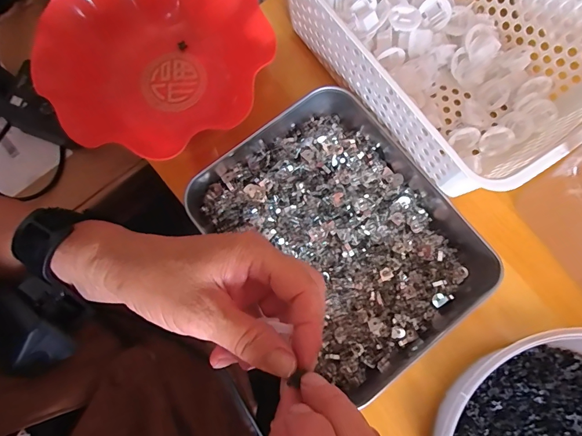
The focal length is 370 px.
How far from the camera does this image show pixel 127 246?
19.9 cm

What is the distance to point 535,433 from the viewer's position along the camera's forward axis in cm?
32.6

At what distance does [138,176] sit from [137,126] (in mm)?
104

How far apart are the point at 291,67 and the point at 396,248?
0.264m

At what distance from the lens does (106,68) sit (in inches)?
15.79

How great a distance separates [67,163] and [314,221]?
0.334 m

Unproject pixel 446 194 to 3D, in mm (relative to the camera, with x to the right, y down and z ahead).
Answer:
(146, -22, 345)

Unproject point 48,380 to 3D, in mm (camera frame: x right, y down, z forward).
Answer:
(-135, 90, 204)

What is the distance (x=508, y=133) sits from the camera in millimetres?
371

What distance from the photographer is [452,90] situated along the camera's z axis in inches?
16.02

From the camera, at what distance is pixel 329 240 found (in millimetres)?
366

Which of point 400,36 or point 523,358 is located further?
point 400,36

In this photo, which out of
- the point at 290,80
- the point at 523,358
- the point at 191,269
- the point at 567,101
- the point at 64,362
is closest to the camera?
the point at 191,269

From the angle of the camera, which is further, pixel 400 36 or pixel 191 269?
pixel 400 36

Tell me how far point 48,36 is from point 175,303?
0.338 metres

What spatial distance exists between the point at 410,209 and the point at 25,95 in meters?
0.438

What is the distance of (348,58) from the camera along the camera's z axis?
0.335m

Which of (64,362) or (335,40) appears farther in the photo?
(335,40)

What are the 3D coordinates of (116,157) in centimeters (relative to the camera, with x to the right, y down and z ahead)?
(-21.9, -7.6, 46.2)

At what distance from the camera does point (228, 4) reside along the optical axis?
386 millimetres

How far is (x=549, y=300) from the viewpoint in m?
0.364

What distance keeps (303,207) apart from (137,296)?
209mm

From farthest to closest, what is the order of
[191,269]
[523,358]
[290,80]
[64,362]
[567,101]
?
[290,80], [567,101], [523,358], [64,362], [191,269]
